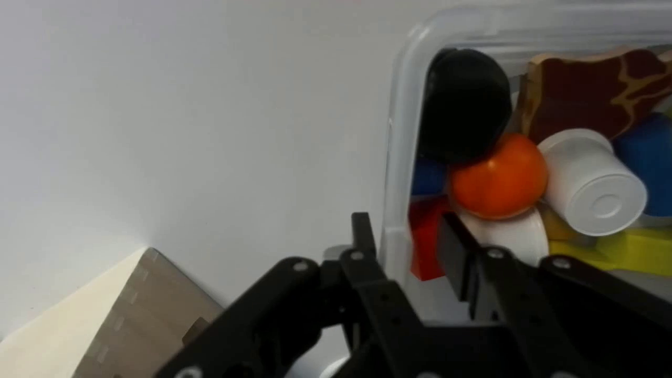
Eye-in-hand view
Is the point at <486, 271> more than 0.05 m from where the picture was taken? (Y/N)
Y
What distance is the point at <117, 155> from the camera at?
Around 0.22 m.
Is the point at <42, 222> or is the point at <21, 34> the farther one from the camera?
The farther one is the point at <42, 222>.
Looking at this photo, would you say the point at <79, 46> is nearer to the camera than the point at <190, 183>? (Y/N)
Y
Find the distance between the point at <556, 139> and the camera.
It's about 0.17 m away.
